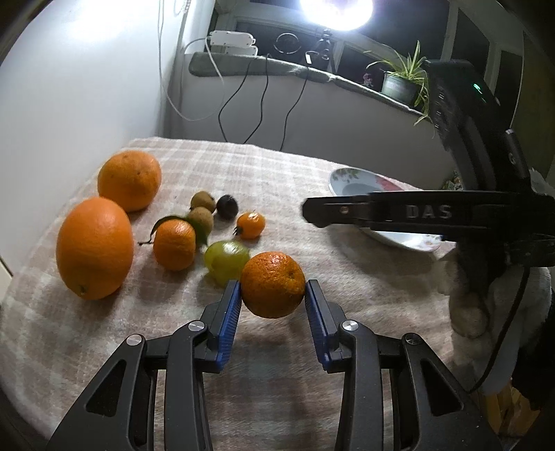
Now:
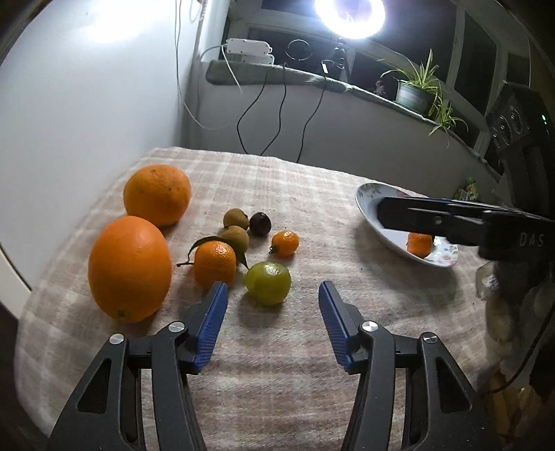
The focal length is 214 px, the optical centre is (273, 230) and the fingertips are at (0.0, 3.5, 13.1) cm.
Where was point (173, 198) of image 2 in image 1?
[142, 182]
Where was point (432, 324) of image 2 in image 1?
[410, 312]
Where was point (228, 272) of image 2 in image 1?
[187, 251]
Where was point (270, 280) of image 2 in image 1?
[227, 259]
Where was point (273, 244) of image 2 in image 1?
[237, 225]
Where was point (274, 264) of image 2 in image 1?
[234, 243]
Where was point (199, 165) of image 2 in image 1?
[175, 153]
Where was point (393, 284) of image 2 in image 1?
[367, 269]
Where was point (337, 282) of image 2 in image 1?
[303, 265]
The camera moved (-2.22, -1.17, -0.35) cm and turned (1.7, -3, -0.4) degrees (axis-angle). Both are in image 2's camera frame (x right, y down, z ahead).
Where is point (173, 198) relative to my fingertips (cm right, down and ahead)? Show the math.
Same point in image 1: (142, 182)
Lens distortion: too large to triangulate
Estimated depth ~ 18.5 cm
Right of the camera ~ -9.4 cm
Down from the camera ~ -3.0 cm
From the fingertips = (right, down, depth) - fingertips = (-9.4, -3.0, 18.5) - (0.0, 3.5, 13.1) = (-9.4, -6.5, 5.4) cm
Between the fingers? no
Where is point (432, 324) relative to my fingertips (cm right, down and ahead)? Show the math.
Same point in image 1: (410, 312)
Lens distortion: too large to triangulate
Estimated depth ~ 15.5 cm
Right of the camera ~ 16.0 cm
Down from the camera ~ 9.5 cm
From the fingertips = (right, down, depth) - fingertips = (16.0, 9.5, 15.5) - (0.0, 3.5, 13.1) = (16.0, 6.0, 2.4) cm
Between the fingers? no
